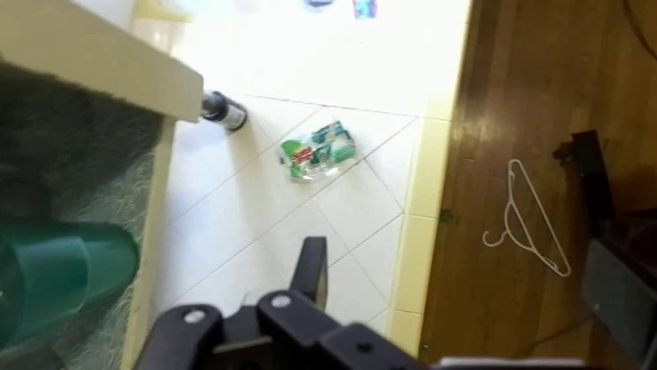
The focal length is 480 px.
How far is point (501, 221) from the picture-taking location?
62.24 inches

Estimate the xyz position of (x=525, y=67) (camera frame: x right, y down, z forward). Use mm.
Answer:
(654, -391, 1567)

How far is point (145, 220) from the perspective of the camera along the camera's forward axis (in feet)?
1.463

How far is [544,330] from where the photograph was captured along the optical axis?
1.542 metres

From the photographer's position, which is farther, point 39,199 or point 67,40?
point 39,199

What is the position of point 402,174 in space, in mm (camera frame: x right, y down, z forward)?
(118, -16, 761)

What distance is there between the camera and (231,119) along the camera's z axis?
76.5cm

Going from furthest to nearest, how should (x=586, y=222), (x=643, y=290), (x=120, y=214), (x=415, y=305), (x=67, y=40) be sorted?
(x=586, y=222)
(x=415, y=305)
(x=120, y=214)
(x=67, y=40)
(x=643, y=290)

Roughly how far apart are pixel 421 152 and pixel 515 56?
3.349ft

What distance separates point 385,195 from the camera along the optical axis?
76.6cm

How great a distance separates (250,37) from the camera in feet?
2.694

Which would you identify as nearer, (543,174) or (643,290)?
(643,290)

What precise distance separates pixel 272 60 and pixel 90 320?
50.3 centimetres

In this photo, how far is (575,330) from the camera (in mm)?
1515

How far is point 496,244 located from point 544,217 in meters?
0.181

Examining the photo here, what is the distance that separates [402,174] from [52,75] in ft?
1.805

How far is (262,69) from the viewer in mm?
815

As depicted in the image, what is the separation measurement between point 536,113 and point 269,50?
42.58 inches

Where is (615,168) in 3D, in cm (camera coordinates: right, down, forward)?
(92.8, -5.5, 149.8)

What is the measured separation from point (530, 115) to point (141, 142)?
4.617 feet

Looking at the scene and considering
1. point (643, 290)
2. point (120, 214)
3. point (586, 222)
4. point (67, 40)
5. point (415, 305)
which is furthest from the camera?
point (586, 222)

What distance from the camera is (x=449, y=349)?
63.94 inches

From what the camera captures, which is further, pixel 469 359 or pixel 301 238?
pixel 469 359
